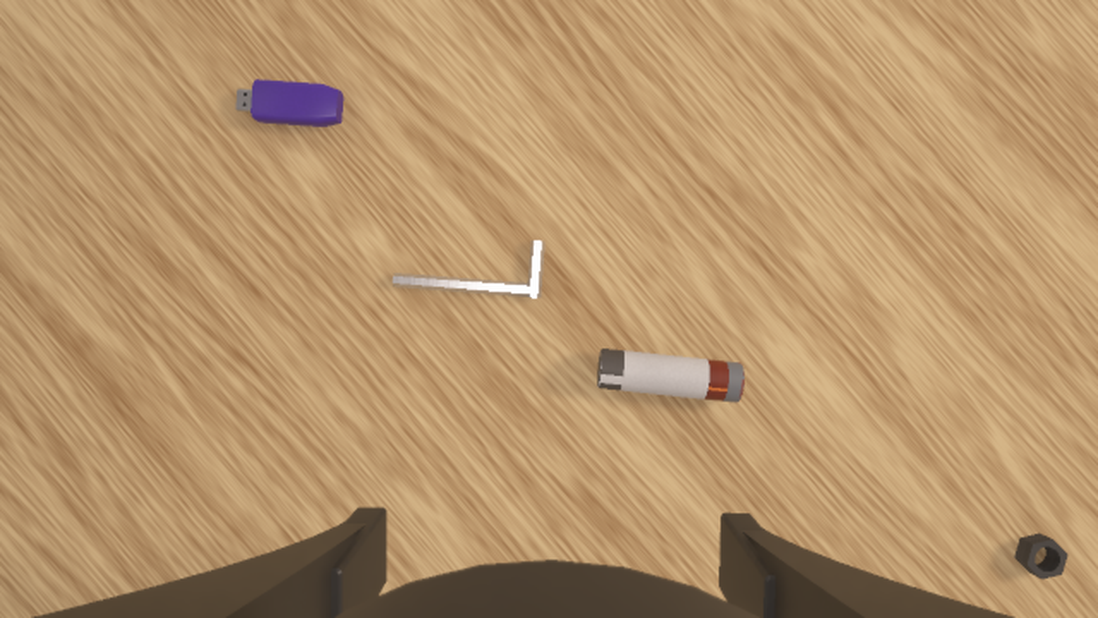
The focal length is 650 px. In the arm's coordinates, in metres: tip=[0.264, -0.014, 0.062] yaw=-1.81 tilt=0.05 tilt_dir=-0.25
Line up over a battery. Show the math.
Battery: pixel (669, 375)
Spot straight below the gripper: (553, 460)
Error right in the picture ≈ 0.039 m
Error up in the picture ≈ 0.033 m
Picture right, in the arm's axes = (cos(yaw), sin(yaw)) = (cos(-1.81), sin(-1.81)) = (-0.237, -0.972)
Picture up, in the arm's axes = (-sin(yaw), cos(yaw)) = (0.972, -0.237)
Move = error right × picture right + error up × picture up = 0.039 × (-0.237, -0.972) + 0.033 × (0.972, -0.237) = (0.023, -0.046) m
Target = tip + move = (0.264, -0.014) + (0.023, -0.046) = (0.287, -0.060) m
Length of the move = √(0.023² + (-0.046)²) = 0.051 m
Already lined up (within 0.02 m)? 0.051 ≥ 0.02, so no
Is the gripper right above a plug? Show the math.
Plug: pixel (292, 103)
Spot straight below the gripper: (553, 460)
Error right in the picture ≈ -0.096 m
Error up in the picture ≈ 0.128 m
Picture right, in the arm's axes = (cos(yaw), sin(yaw)) = (cos(-1.81), sin(-1.81)) = (-0.237, -0.972)
Picture up, in the arm's axes = (-sin(yaw), cos(yaw)) = (0.972, -0.237)
Move = error right × picture right + error up × picture up = -0.096 × (-0.237, -0.972) + 0.128 × (0.972, -0.237) = (0.147, 0.063) m
Target = tip + move = (0.264, -0.014) + (0.147, 0.063) = (0.411, 0.049) m
Length of the move = √(0.147² + 0.063²) = 0.160 m
Lined up (within 0.02 m)? 0.160 ≥ 0.02, so no
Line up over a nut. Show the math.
Nut: pixel (1049, 562)
Spot straight below the gripper: (553, 460)
Error right in the picture ≈ 0.178 m
Error up in the picture ≈ -0.033 m
Picture right, in the arm's axes = (cos(yaw), sin(yaw)) = (cos(-1.81), sin(-1.81)) = (-0.237, -0.972)
Picture up, in the arm's axes = (-sin(yaw), cos(yaw)) = (0.972, -0.237)
Move = error right × picture right + error up × picture up = 0.178 × (-0.237, -0.972) + (-0.033) × (0.972, -0.237) = (-0.074, -0.165) m
Target = tip + move = (0.264, -0.014) + (-0.074, -0.165) = (0.190, -0.179) m
Length of the move = √((-0.074)² + (-0.165)²) = 0.181 m
Already lined up (within 0.02 m)? 0.181 ≥ 0.02, so no
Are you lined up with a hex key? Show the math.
Hex key: pixel (482, 285)
Spot straight below the gripper: (553, 460)
Error right in the picture ≈ -0.027 m
Error up in the picture ≈ 0.063 m
Picture right, in the arm's axes = (cos(yaw), sin(yaw)) = (cos(-1.81), sin(-1.81)) = (-0.237, -0.972)
Picture up, in the arm's axes = (-sin(yaw), cos(yaw)) = (0.972, -0.237)
Move = error right × picture right + error up × picture up = -0.027 × (-0.237, -0.972) + 0.063 × (0.972, -0.237) = (0.068, 0.011) m
Target = tip + move = (0.264, -0.014) + (0.068, 0.011) = (0.332, -0.003) m
Length of the move = √(0.068² + 0.011²) = 0.069 m
Lined up (within 0.02 m)? 0.069 ≥ 0.02, so no
